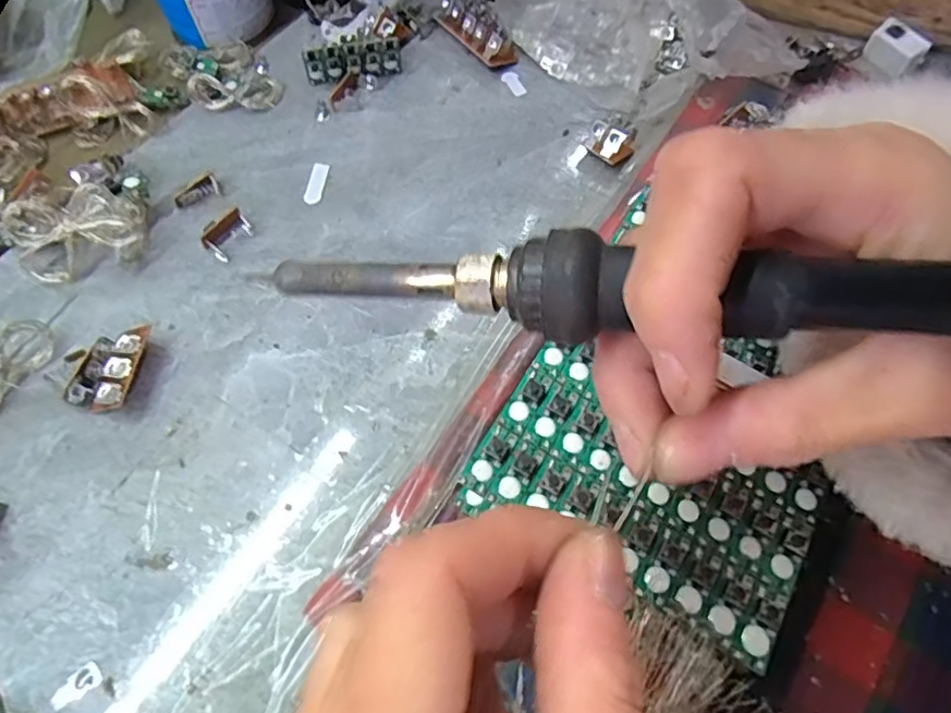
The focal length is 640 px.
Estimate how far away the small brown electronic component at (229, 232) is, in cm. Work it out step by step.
Opposite edges: (241, 210), (207, 251)
Real span ~ 2.3 cm
Span in the image = sqrt((241 - 207)**2 + (251 - 210)**2) = 53 px
Distance = focal length * real span / span in the image = 640 * 2.3 / 53 = 27.8 cm
